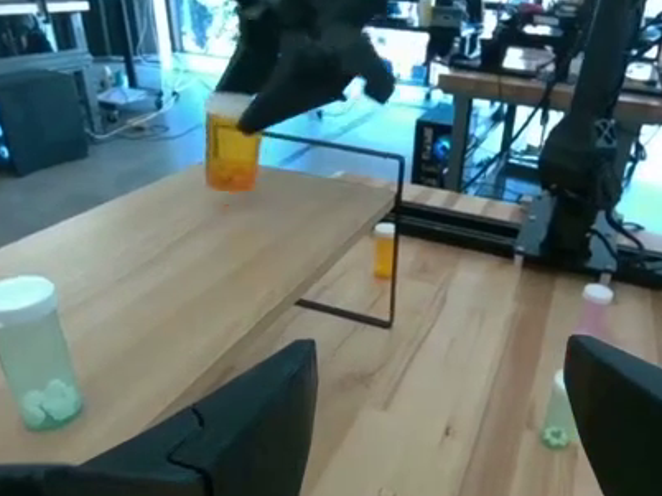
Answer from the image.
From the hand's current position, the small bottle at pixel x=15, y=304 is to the left.
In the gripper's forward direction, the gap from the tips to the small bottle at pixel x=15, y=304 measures 9.0 cm.
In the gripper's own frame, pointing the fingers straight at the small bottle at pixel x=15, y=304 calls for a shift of 15.6 cm to the left and 2.7 cm down.
